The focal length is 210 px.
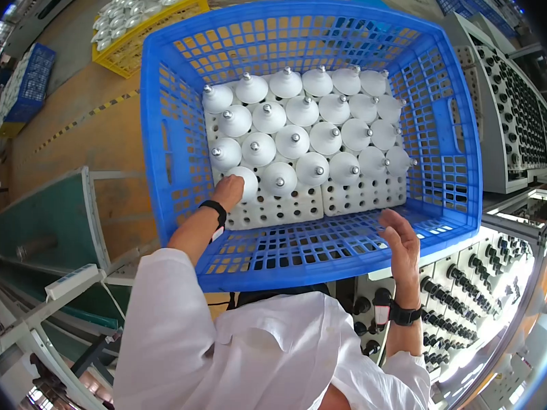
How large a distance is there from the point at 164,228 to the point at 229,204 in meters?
0.173

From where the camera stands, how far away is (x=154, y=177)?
0.365 metres

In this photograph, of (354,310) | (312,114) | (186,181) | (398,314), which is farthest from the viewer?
(312,114)

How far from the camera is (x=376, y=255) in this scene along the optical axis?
16.15 inches

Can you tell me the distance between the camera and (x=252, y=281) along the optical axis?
41.0 cm

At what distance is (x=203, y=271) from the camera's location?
0.478 metres

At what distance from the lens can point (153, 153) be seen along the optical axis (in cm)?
36.4

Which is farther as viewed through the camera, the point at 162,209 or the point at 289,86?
the point at 289,86

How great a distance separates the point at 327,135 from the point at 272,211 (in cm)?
33.6

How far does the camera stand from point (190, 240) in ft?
1.161

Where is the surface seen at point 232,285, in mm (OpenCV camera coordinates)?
(-82, 164, 403)

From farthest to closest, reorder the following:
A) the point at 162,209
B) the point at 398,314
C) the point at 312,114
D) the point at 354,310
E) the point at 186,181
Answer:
the point at 312,114 → the point at 354,310 → the point at 186,181 → the point at 162,209 → the point at 398,314

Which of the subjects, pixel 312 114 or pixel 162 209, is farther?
pixel 312 114

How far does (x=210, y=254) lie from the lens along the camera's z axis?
0.570m

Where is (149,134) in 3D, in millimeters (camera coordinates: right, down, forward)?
(-248, -142, 352)

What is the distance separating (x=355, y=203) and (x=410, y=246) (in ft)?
1.534

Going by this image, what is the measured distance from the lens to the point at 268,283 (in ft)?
1.310

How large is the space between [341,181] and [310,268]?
0.411 m

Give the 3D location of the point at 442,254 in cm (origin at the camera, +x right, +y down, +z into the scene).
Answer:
(60.8, 17.5, 55.8)

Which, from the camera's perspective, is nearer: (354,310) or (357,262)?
(357,262)

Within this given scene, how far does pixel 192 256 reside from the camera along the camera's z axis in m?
0.341

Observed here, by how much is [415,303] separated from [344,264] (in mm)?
172

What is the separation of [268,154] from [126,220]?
132.8 cm
